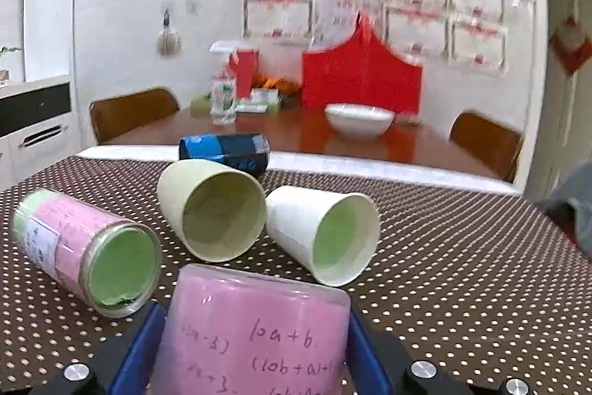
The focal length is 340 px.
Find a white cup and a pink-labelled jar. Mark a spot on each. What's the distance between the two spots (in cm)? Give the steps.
White cup: at (332, 232), depth ≈ 26.9 cm
Pink-labelled jar: at (104, 257), depth ≈ 19.6 cm
Gap in the image plane ≈ 15.6 cm
Depth gap = 26.9 - 19.6 = 7.3 cm
Total distance = √(gap in the image plane² + depth gap²) = √(15.6² + 7.3²) = 17.2 cm
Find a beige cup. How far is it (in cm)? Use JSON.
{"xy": [212, 204], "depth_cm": 30.3}
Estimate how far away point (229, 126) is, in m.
0.807
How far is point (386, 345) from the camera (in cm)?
8.0
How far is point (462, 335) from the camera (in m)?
0.199
